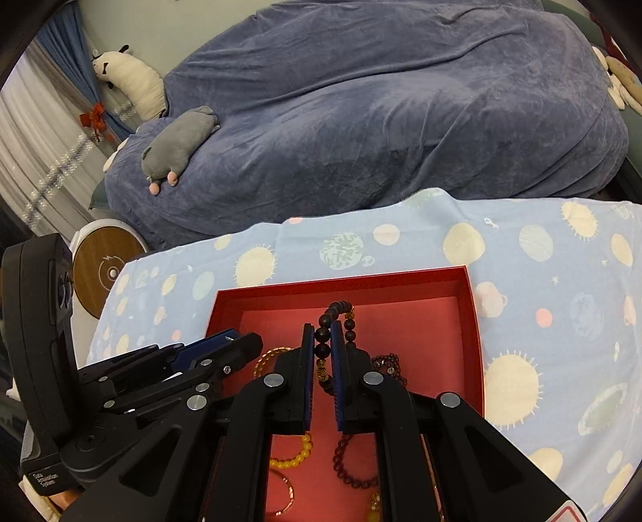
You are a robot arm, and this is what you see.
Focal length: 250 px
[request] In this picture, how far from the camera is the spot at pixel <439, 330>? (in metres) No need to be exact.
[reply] About 0.20 meters.
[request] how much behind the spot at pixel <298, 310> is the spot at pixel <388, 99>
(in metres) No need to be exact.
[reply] About 0.30 meters.
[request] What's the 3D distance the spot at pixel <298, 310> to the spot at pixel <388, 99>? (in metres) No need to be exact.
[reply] About 0.64 meters.
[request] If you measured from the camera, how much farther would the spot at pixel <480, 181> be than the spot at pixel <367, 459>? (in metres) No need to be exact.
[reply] About 0.45 meters.
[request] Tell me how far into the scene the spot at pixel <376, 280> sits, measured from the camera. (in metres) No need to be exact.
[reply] About 0.20 meters.
